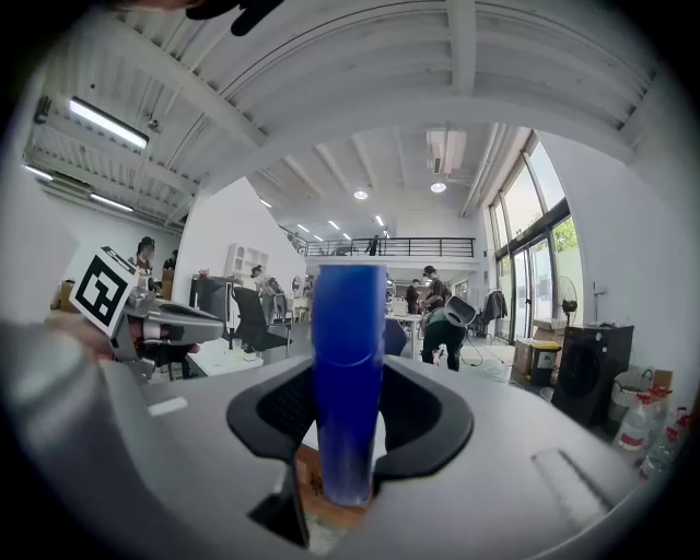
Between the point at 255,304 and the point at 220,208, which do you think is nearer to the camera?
the point at 255,304

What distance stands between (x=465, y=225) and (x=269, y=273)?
7053 millimetres

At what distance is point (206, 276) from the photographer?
183.5 cm

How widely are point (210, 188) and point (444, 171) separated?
228.02 inches

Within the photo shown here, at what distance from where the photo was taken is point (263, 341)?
1562 millimetres

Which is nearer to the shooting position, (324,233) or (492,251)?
(492,251)

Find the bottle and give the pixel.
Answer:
[347, 372]

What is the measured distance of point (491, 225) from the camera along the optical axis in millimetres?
4280

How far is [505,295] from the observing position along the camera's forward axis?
356.0cm

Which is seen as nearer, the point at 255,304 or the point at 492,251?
the point at 255,304

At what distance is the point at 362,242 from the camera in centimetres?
737.1

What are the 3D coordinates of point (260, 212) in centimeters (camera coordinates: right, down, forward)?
(-244.3, -171.4, 390.7)

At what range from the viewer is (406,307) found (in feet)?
9.44

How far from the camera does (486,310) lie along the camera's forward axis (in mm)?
3727

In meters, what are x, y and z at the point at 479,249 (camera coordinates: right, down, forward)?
(4.434, -0.951, 4.916)

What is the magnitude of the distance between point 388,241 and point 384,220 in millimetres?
1471

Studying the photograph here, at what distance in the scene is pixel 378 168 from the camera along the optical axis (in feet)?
18.28

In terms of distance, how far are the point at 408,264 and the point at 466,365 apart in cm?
427.7
